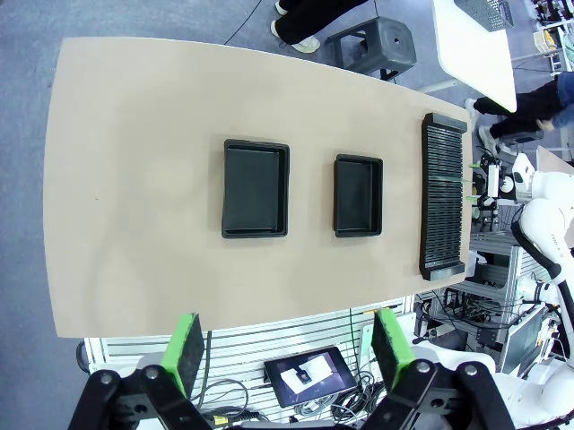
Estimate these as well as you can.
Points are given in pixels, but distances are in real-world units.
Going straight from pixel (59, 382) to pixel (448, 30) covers 229.6cm.
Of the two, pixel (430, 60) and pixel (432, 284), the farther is pixel (430, 60).
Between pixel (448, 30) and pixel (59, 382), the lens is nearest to pixel (448, 30).
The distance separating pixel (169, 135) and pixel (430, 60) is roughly 220.8cm.
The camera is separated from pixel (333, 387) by 82.6cm.
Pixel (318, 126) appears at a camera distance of 70.9cm.
